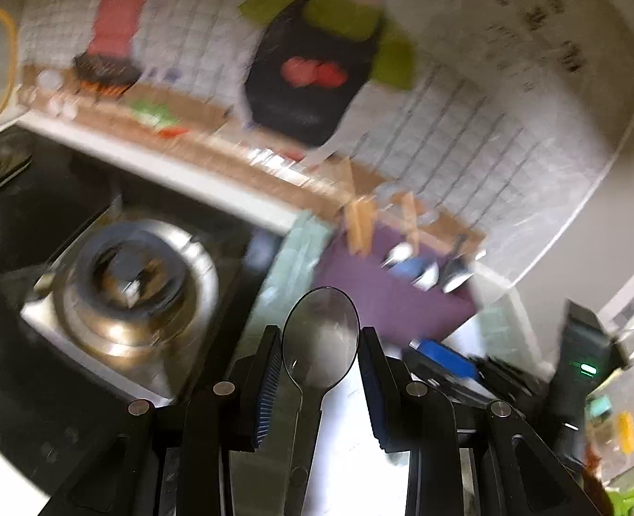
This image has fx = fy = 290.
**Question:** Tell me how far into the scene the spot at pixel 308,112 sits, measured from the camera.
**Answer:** Close to 37.6cm.

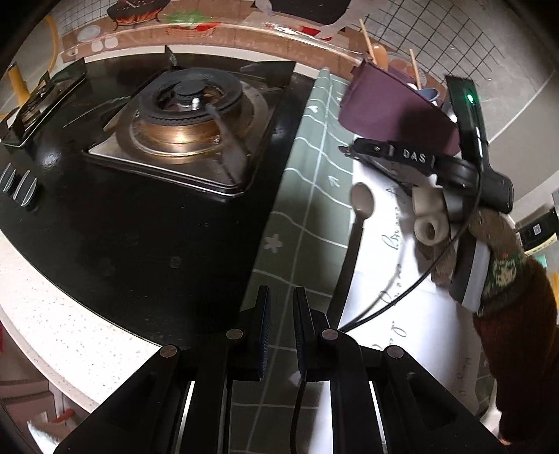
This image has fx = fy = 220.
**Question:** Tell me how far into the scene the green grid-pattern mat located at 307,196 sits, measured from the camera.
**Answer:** Close to 18.7cm.

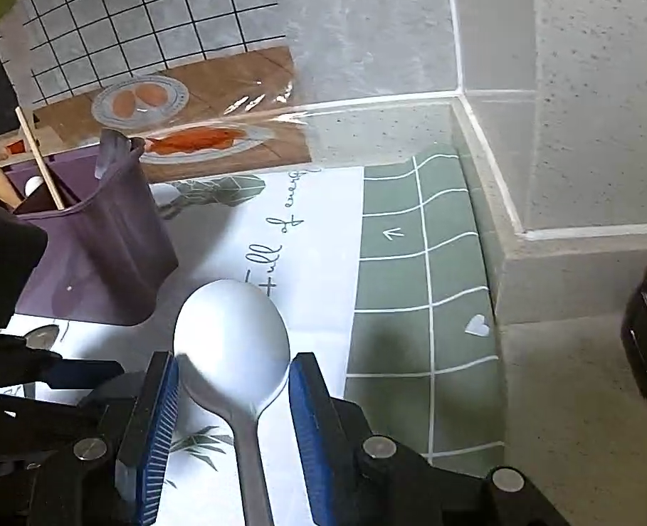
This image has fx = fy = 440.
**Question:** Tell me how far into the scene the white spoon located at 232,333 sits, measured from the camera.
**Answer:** Close to 12.2cm.

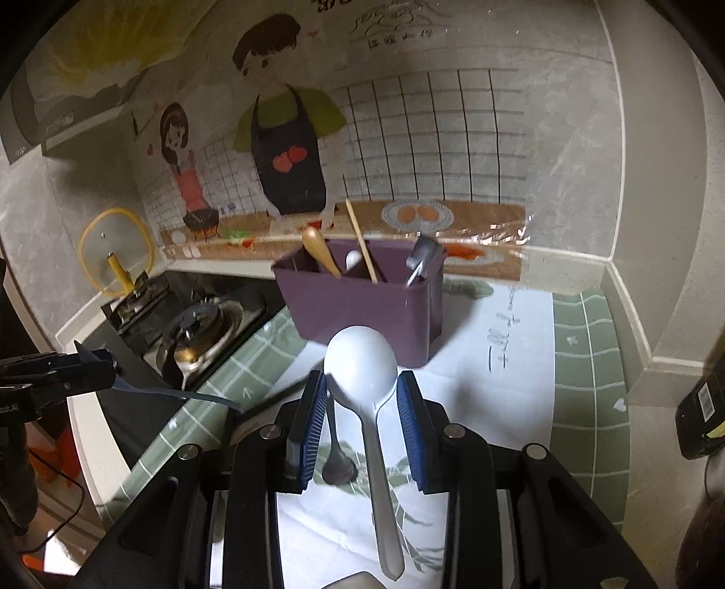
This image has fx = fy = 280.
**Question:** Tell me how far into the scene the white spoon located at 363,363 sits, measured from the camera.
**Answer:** Close to 12.3cm.

